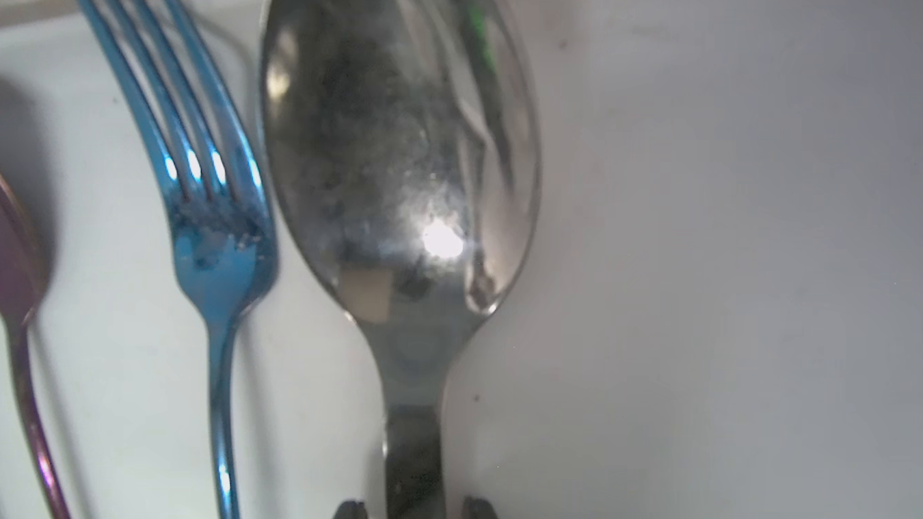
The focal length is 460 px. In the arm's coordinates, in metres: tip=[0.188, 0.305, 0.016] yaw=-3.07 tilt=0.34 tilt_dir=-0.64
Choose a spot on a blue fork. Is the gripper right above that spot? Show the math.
Blue fork: at (218, 239)
Spot straight below the gripper: (426, 493)
Error right in the image ≈ -0.035 m
Error up in the image ≈ 0.051 m
Image right, in the arm's axes = (cos(yaw), sin(yaw)) = (cos(-3.07), sin(-3.07)) = (-0.997, -0.072)
Image up, in the arm's axes = (-sin(yaw), cos(yaw)) = (0.072, -0.997)
Move = error right * image right + error up * image up = -0.035 * (-0.997, -0.072) + 0.051 * (0.072, -0.997) = (0.039, -0.048) m
Goal = tip + move = (0.188, 0.305) + (0.039, -0.048) = (0.227, 0.257) m
Length of the move = sqrt(0.039^2 + (-0.048)^2) = 0.062 m
Lined up (within 0.02 m)? 0.062 >= 0.02, so no
